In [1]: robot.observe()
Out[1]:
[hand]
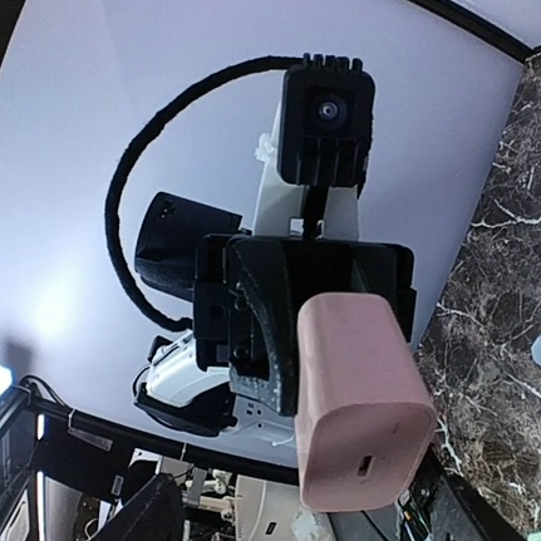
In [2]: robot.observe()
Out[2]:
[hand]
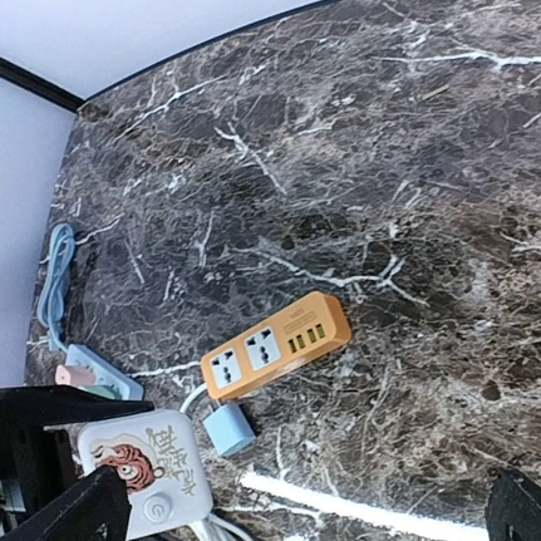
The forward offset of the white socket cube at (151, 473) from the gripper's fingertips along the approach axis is 59 mm.
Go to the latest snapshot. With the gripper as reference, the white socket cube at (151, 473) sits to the left.
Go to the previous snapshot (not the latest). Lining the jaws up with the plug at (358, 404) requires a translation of 9 mm right and 30 mm up.
